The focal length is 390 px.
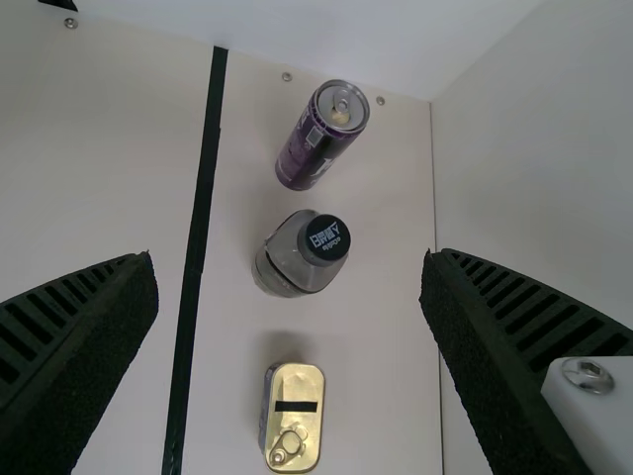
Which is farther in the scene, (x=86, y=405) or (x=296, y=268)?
(x=296, y=268)

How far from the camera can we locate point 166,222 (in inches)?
16.75

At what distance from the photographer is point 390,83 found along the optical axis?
1.825 ft

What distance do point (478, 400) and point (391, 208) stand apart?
45.6 cm

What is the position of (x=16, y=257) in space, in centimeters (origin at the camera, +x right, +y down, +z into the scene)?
(-29.1, 2.0, 37.2)

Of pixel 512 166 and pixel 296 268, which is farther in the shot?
pixel 512 166

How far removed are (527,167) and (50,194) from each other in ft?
1.625

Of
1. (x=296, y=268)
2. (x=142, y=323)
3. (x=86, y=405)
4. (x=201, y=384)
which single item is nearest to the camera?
(x=86, y=405)

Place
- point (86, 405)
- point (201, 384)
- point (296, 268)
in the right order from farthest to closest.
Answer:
point (201, 384) > point (296, 268) > point (86, 405)

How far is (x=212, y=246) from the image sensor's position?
43.5 cm

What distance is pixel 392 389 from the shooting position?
1.525 ft

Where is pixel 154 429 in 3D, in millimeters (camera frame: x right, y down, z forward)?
(-158, 188, 375)

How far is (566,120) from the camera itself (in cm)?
37.0

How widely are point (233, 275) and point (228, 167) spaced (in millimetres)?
129

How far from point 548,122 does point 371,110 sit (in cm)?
23.5

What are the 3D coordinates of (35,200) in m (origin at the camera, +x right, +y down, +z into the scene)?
(-0.285, -0.037, 0.389)

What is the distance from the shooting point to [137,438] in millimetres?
369

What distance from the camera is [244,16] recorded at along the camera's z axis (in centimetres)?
45.0

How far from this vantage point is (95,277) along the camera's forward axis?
9.6 centimetres

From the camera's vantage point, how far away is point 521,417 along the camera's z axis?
0.202 feet

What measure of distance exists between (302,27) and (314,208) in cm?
21.8

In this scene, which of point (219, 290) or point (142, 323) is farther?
point (219, 290)

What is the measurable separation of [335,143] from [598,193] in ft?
0.765
